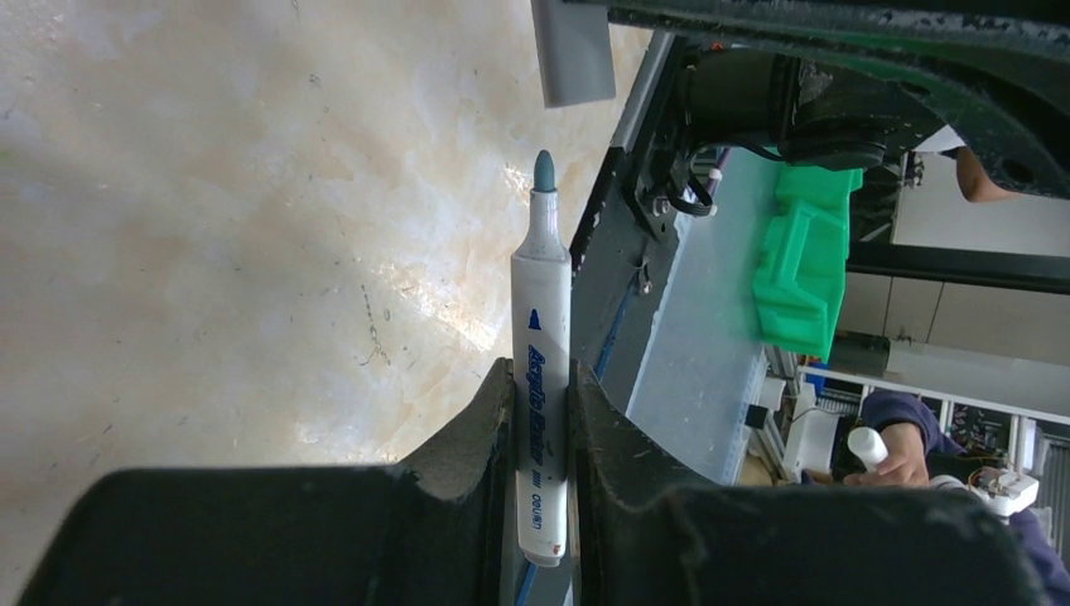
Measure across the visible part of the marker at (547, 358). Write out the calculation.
True size: about 1.2 cm
Edge pixels: (514, 358), (568, 358)
Size in the image = 568 - 514 = 54 px
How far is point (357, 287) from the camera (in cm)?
17.9
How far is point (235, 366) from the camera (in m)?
0.149
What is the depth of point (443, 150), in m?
0.201
